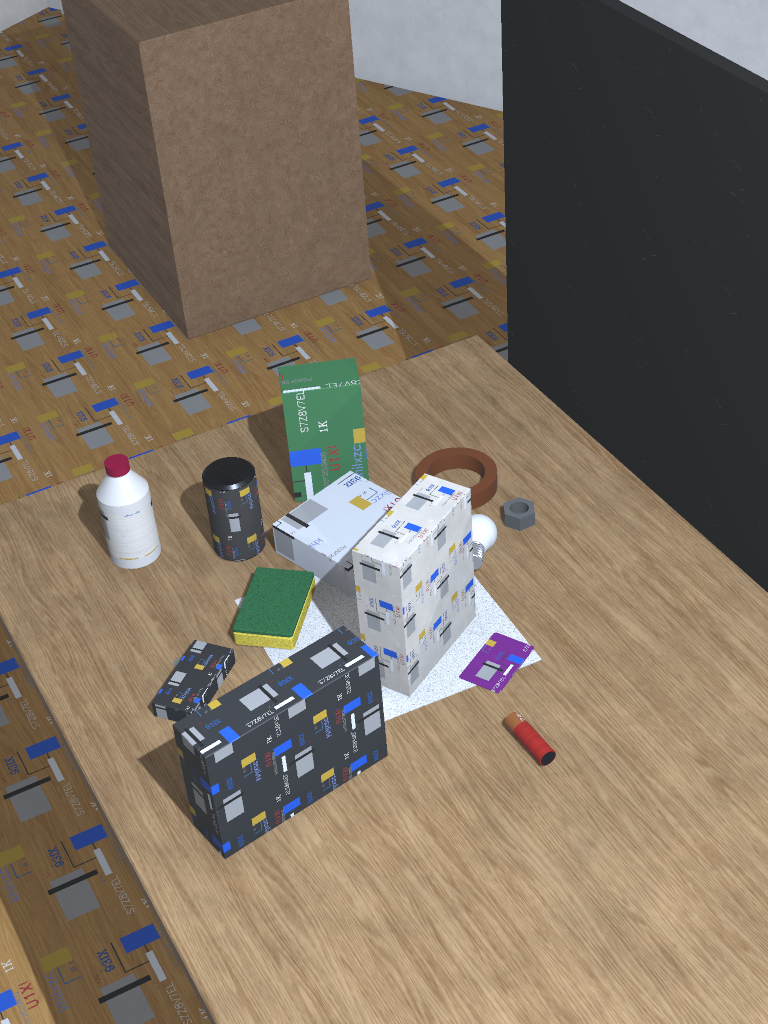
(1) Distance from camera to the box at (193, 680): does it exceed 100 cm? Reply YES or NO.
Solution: YES
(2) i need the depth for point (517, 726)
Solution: 176 cm
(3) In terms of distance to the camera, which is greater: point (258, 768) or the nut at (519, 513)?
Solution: The nut at (519, 513)
